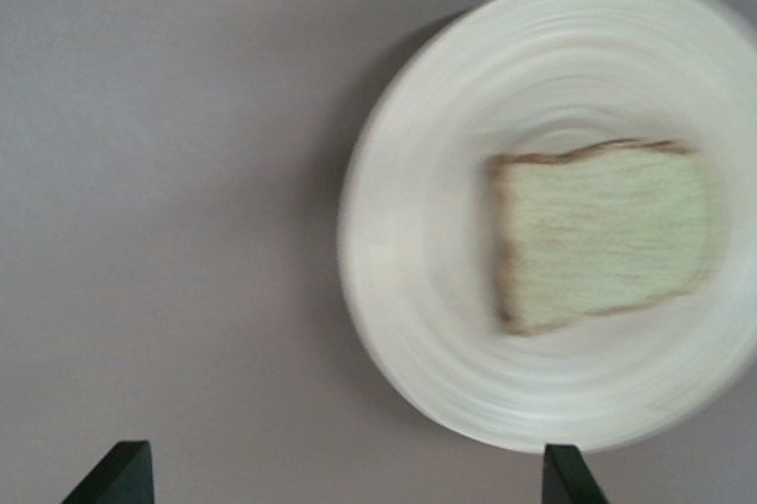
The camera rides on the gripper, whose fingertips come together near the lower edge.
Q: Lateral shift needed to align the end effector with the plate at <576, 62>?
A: Around 0.124 m right.
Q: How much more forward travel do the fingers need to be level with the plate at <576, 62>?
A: 0.254 m more.
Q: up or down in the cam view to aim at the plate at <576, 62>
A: Move the hand up.
